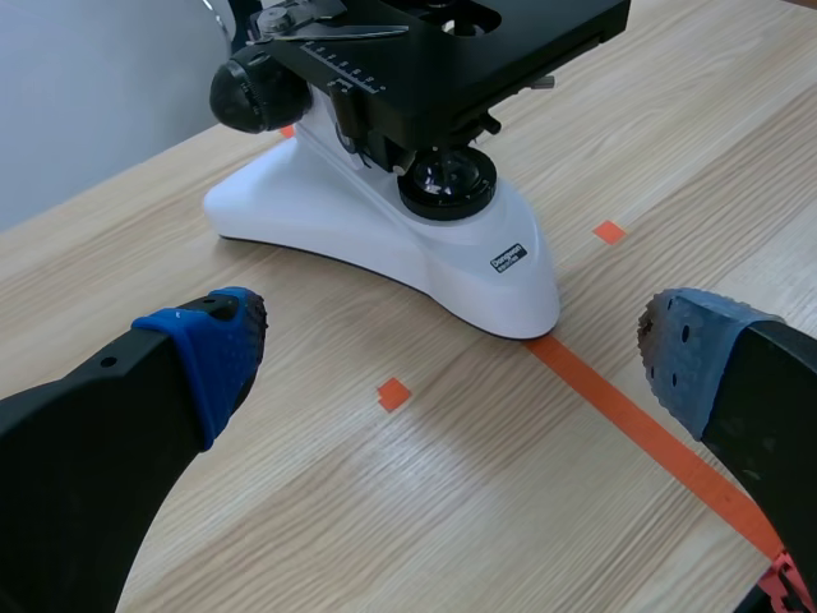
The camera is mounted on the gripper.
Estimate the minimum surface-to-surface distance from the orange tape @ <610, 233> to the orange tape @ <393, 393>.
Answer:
around 20cm
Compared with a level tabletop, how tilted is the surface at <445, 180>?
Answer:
around 20 degrees
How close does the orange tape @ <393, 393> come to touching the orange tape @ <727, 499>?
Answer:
around 9cm
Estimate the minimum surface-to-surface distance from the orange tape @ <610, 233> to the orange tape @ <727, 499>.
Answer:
around 10cm
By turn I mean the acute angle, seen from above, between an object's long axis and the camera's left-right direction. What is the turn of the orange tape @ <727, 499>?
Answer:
around 52 degrees
